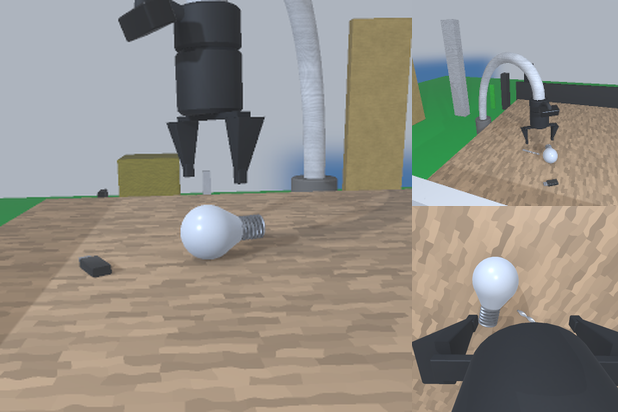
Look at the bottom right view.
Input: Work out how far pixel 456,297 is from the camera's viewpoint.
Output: 22.8 cm
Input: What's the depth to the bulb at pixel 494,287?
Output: 16.5 cm
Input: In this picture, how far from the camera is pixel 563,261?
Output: 20.6 cm
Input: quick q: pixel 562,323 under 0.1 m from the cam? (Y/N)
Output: N
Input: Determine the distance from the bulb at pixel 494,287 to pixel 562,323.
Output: 12.7 cm
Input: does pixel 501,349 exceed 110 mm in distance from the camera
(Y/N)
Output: N
